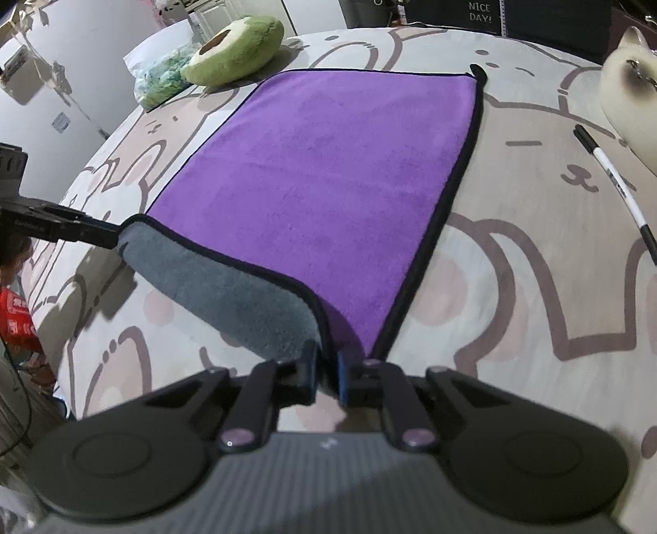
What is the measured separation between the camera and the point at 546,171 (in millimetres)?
184

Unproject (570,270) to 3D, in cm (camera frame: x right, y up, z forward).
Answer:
(15.4, 0.5, 14.9)

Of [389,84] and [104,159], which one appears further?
[104,159]

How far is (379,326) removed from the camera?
17.0cm

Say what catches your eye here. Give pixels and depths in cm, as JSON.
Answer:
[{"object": "towel", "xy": [328, 164], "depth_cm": 24.3}]

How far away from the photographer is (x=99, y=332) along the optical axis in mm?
245

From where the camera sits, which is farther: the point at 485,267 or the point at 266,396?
the point at 485,267

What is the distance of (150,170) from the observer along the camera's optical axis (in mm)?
358

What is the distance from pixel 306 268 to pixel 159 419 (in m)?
0.153

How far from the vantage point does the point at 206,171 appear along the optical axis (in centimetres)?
29.3

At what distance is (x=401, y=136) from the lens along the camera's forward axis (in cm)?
23.6

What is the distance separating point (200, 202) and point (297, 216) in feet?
0.372

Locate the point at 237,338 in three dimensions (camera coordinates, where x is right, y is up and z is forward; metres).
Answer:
(-0.057, -0.037, 0.185)

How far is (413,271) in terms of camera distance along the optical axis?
179 mm

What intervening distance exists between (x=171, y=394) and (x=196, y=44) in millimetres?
696

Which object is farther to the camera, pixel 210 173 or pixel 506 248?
pixel 210 173

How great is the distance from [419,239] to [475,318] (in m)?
0.062

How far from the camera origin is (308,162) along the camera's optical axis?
0.823 feet
